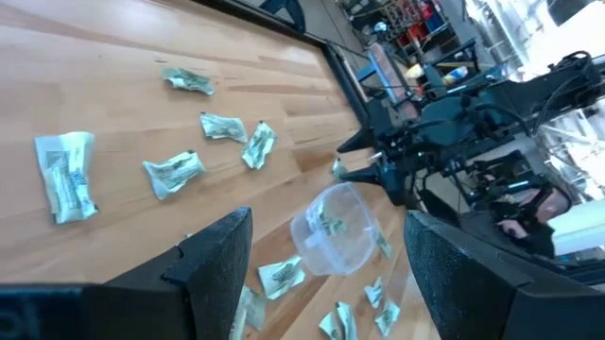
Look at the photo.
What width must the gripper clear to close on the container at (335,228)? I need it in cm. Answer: about 9.4 cm
